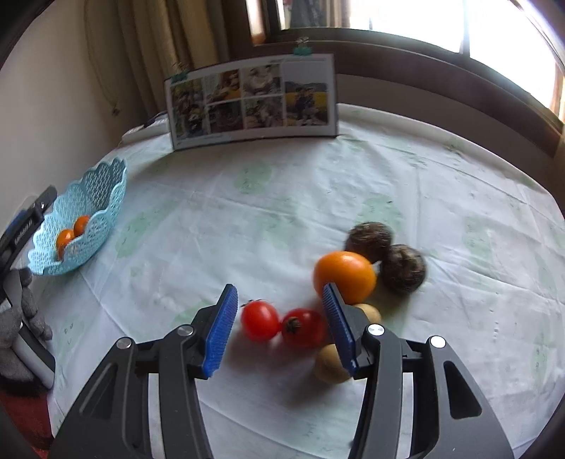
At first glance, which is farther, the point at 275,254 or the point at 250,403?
the point at 275,254

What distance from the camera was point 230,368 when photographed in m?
0.122

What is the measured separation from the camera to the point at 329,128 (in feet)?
1.005

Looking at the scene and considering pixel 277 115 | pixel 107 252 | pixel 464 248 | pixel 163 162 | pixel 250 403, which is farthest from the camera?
pixel 163 162

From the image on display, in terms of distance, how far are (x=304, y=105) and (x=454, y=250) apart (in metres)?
0.283

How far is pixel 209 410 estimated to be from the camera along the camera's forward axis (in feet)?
0.335

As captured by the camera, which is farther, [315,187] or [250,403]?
[315,187]

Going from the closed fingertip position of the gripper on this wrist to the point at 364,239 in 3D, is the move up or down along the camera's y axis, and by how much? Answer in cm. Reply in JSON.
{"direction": "up", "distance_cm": 3.1}

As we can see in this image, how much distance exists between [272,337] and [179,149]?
0.360 metres

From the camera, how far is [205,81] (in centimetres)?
27.8

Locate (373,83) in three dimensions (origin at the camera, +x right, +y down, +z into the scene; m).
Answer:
(0.275, -0.447, 0.490)

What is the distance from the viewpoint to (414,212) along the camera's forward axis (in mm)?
195

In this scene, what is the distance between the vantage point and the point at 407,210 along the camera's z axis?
19.8 cm

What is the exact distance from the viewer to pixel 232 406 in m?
0.104

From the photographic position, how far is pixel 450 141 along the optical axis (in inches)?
10.94

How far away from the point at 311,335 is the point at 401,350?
6.0 cm

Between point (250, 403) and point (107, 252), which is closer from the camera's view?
point (250, 403)

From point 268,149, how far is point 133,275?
244mm

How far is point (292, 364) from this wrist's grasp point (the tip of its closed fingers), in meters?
0.049

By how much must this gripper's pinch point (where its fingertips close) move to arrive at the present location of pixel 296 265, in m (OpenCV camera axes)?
(0.011, -0.011, 0.042)

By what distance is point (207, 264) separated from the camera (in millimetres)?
179

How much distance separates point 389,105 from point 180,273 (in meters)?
0.679

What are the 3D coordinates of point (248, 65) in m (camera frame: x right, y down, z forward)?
(-0.050, -0.261, 0.261)

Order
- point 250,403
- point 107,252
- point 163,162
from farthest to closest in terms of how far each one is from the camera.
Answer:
point 163,162
point 107,252
point 250,403

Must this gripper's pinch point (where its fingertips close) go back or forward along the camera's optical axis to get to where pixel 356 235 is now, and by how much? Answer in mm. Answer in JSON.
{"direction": "forward", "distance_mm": 27}

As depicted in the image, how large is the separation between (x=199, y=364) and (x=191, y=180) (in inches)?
10.14

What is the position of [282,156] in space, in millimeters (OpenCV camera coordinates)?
(2, -104, 283)
